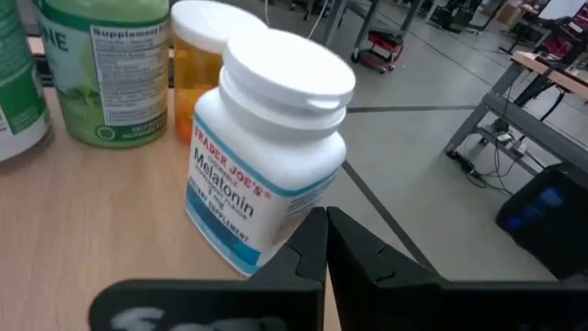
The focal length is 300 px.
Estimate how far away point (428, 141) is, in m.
2.47
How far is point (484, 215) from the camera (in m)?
1.95
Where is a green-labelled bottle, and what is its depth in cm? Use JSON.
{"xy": [107, 68], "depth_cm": 11.7}
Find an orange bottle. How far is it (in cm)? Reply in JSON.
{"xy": [204, 63], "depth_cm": 13.2}
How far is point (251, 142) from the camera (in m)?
0.08
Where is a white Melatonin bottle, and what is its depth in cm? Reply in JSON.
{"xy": [267, 146], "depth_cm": 8.5}
